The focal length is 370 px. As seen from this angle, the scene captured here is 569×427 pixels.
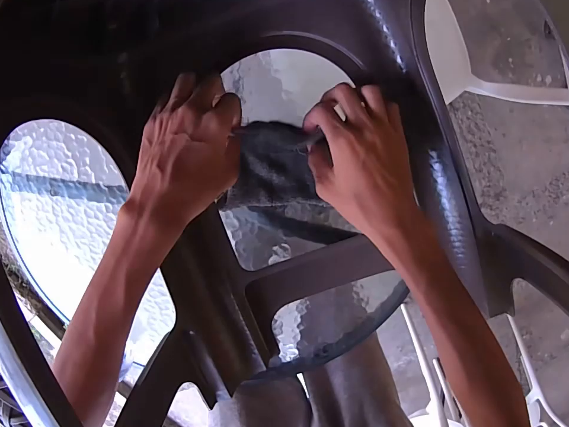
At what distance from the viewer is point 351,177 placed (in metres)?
0.298

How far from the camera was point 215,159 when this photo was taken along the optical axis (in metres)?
0.283

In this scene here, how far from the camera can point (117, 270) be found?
0.257 m

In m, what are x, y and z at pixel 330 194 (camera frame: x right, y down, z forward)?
(0.041, -0.017, 0.320)

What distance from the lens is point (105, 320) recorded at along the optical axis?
24.9cm

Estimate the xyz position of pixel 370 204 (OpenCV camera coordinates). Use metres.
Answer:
(0.071, -0.008, 0.295)

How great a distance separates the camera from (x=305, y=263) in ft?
1.384

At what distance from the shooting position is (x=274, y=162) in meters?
0.377

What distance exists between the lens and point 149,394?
263mm

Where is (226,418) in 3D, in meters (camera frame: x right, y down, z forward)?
(-0.090, 0.315, 0.495)

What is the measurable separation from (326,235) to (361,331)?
170 millimetres

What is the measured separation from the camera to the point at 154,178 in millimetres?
270

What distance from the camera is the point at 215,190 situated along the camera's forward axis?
0.958ft
